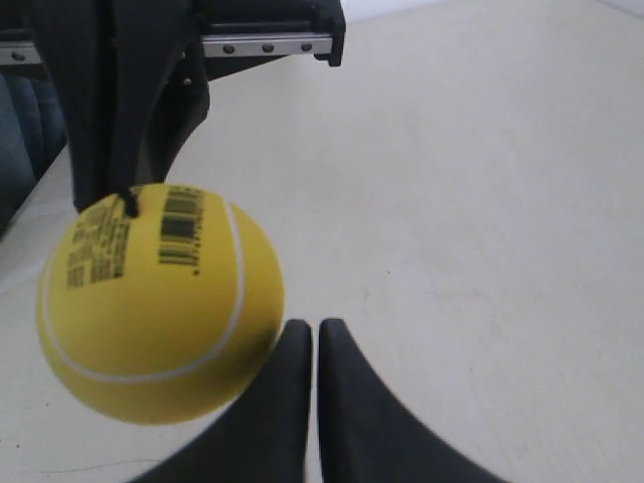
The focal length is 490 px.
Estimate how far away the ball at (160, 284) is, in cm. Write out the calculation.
Real size ≈ 5.0 cm
Edges: (160, 184), (160, 424)
Size in pixels = 424 - 184 = 240 px
Depth = focal length · real size / size in pixels = 490 · 5.0 / 240 = 10.2 cm
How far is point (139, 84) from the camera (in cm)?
13.2
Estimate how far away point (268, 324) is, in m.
0.107
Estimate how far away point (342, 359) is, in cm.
9.4
